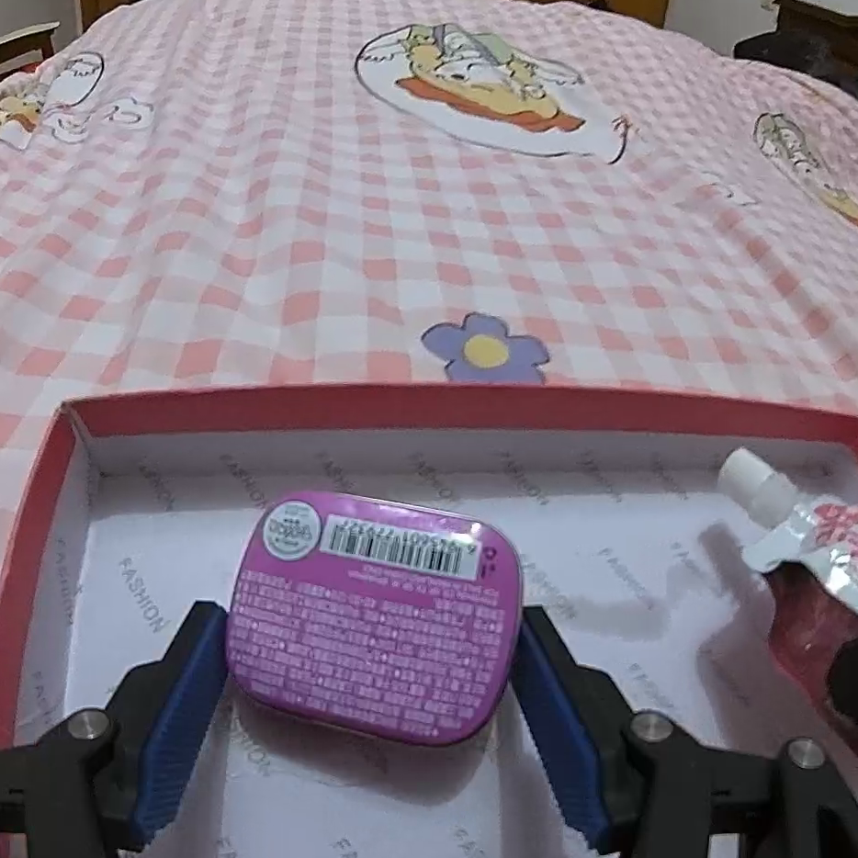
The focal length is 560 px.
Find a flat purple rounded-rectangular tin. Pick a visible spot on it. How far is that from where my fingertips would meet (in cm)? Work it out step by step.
Where the fingertips would meet: at (363, 616), depth ≈ 13.1 cm
Flat purple rounded-rectangular tin: at (377, 629), depth ≈ 10.1 cm
Ahead = object depth - fingertip depth = 10.1 - 13.1 = -3.0 cm
Right of the fingertips ≈ 0.2 cm
Down from the fingertips ≈ -0.5 cm
Total distance = √(ahead² + right² + down²) = √((-3.0)² + 0.2² + (-0.5)²) = 3.0 cm
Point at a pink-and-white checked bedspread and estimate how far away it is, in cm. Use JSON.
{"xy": [297, 209], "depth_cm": 26.7}
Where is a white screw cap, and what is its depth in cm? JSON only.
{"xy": [748, 477], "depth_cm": 13.2}
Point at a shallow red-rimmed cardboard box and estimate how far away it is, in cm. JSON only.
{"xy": [39, 522], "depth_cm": 12.0}
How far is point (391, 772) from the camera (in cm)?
11.6
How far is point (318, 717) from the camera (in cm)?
9.8
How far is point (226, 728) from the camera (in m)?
0.119
